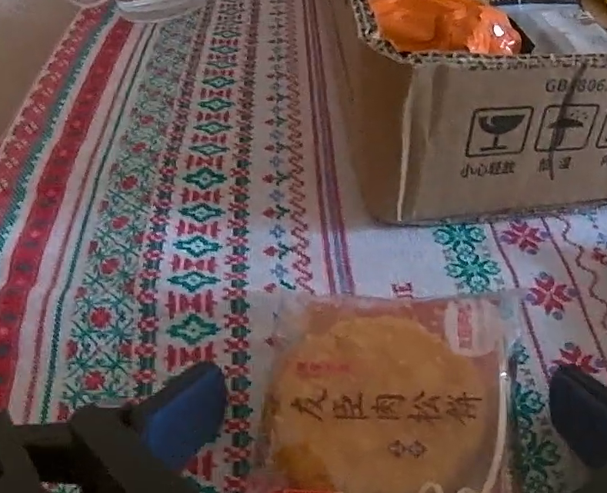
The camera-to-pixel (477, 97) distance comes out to 15.7 cm.
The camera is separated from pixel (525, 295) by 18.0 cm.
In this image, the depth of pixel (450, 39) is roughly 23.2 cm.
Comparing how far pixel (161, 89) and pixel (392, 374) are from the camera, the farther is pixel (161, 89).
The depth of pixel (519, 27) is 25.7 cm.
